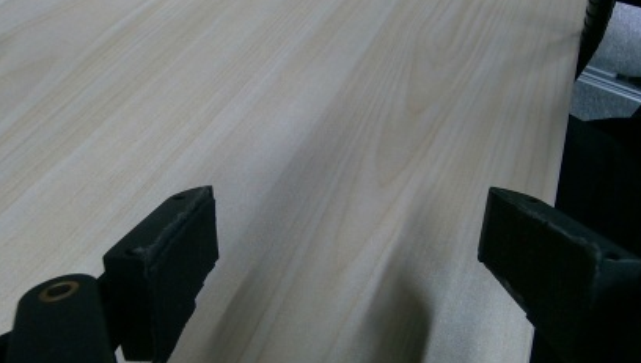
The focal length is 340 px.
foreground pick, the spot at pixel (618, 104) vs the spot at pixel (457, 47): The spot at pixel (457, 47)
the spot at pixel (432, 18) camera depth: 0.198 metres
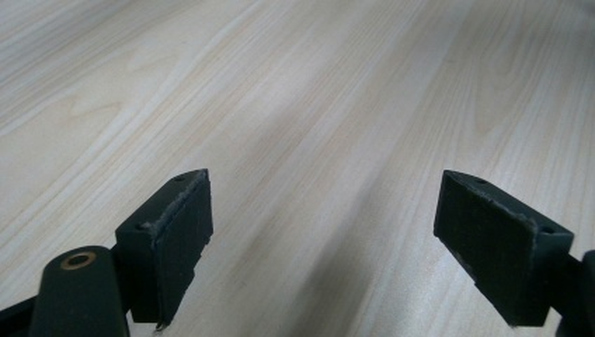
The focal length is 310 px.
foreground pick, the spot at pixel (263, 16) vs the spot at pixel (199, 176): The spot at pixel (199, 176)
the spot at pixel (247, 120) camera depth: 0.158 metres
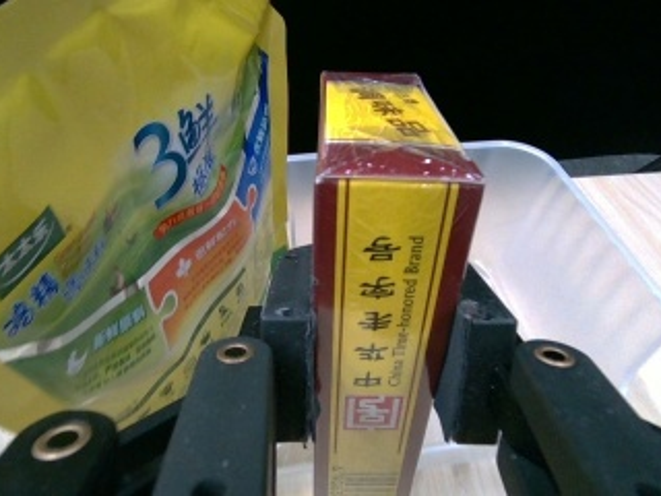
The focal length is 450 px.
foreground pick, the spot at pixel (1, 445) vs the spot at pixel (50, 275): The spot at pixel (50, 275)
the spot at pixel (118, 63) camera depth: 0.097 metres
